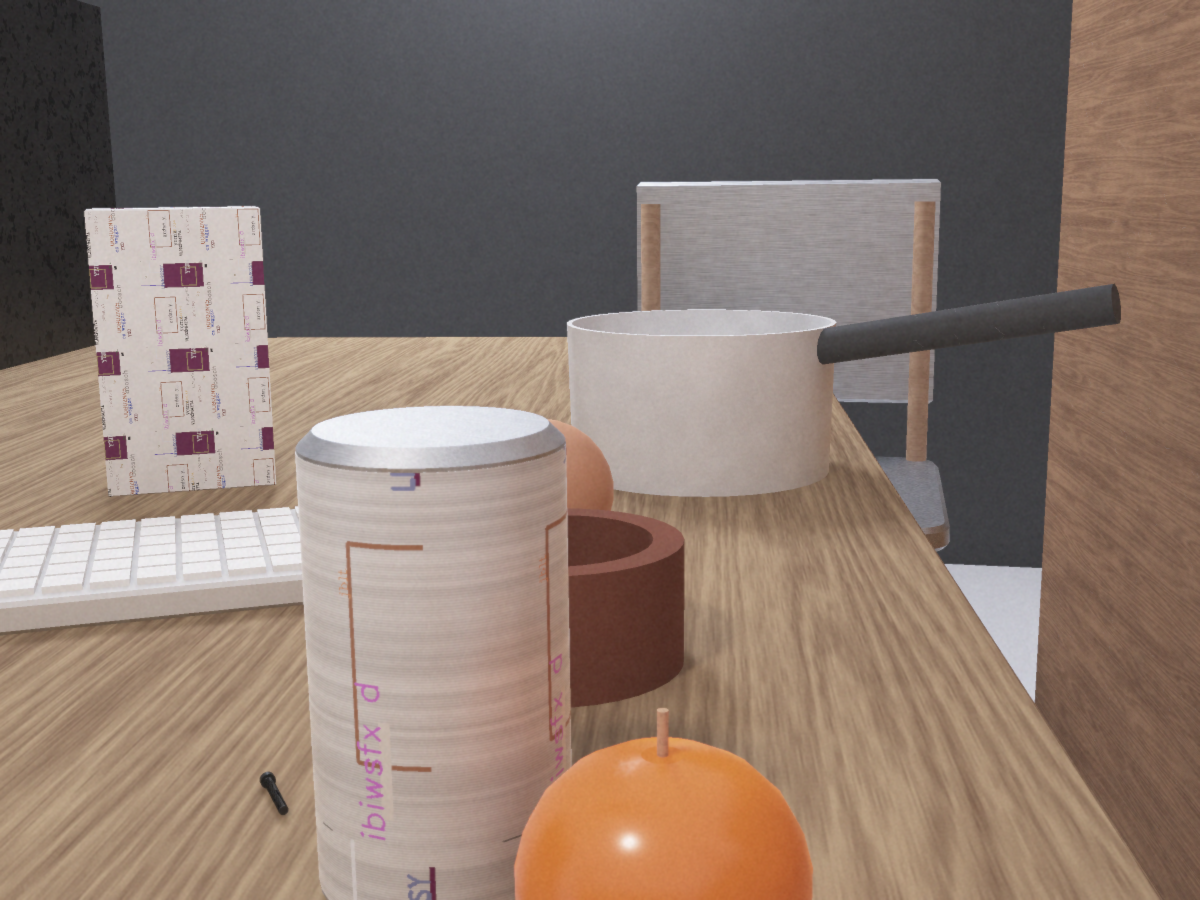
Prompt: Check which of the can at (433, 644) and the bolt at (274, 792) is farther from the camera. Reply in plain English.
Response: Between the can at (433, 644) and the bolt at (274, 792), the object deeper in the scene is the bolt.

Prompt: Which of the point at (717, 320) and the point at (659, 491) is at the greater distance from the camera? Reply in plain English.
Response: Of the point at (717, 320) and the point at (659, 491), the camera is farther from the point at (717, 320).

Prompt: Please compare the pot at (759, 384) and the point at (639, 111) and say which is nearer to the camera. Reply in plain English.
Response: Of the point at (639, 111) and the pot at (759, 384), the one nearer the lens is the pot at (759, 384).

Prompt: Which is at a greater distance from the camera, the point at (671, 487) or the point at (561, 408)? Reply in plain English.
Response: Of the point at (671, 487) and the point at (561, 408), the one sitting further away is the point at (561, 408).

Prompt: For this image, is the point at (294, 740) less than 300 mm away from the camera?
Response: No

